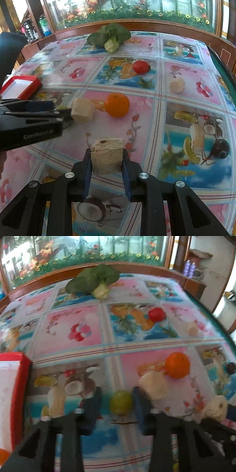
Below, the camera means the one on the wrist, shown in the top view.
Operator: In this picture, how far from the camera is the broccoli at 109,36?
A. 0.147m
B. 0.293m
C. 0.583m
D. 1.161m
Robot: B. 0.293m
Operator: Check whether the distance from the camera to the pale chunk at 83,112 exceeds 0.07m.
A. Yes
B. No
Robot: A. Yes
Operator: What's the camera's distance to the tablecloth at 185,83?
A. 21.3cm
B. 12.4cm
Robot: A. 21.3cm
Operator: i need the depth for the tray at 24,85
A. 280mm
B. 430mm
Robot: A. 280mm
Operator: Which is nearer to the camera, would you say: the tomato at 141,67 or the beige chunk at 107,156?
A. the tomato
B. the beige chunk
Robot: B. the beige chunk
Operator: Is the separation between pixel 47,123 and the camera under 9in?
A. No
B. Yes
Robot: B. Yes
